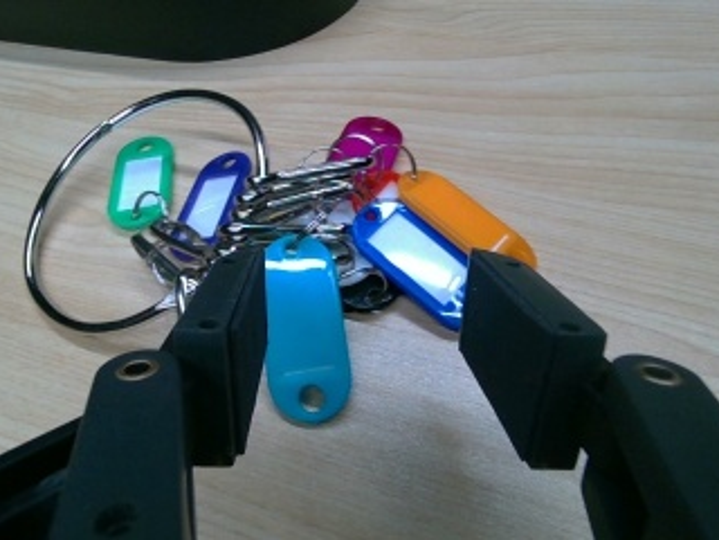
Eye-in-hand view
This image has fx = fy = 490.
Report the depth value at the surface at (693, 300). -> 14.1 cm
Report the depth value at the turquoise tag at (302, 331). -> 12.3 cm
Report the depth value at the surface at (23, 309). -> 14.4 cm
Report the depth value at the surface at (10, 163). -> 18.4 cm
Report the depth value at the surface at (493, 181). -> 17.0 cm
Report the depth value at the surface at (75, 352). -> 13.5 cm
